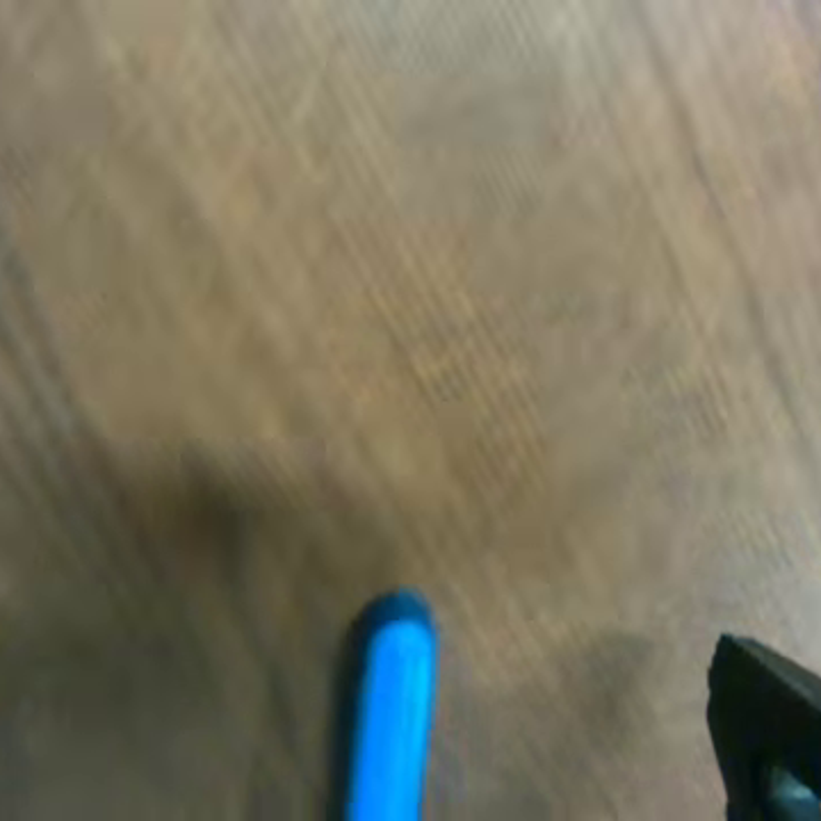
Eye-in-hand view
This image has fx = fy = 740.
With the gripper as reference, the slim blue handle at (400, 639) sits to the right.
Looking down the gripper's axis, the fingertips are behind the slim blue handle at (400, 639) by 13 mm.
